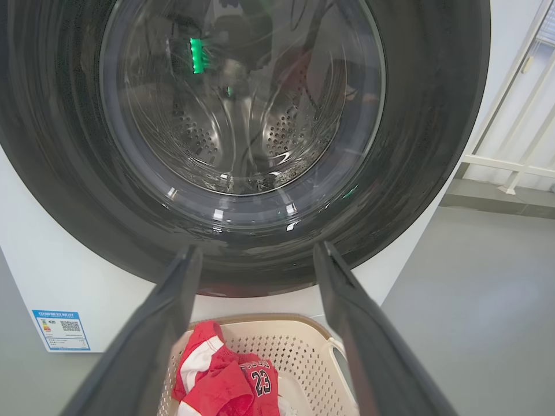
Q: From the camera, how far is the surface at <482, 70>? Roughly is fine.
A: Maybe 268 millimetres.
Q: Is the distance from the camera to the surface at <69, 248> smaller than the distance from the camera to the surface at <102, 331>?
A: yes
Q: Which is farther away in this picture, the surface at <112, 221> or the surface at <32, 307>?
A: The farther one is the surface at <32, 307>.
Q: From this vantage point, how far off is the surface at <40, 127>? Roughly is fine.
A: The depth is 232 millimetres.
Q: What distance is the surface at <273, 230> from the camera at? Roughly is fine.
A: Looks like 367 millimetres.
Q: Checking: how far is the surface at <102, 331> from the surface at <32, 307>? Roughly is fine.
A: It comes to 105 millimetres.
